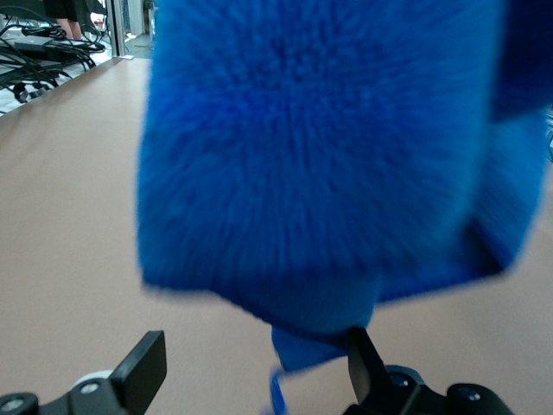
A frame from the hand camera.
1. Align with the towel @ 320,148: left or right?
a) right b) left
a
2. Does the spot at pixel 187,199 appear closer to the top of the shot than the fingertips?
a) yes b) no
a
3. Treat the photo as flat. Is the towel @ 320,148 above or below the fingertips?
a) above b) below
a
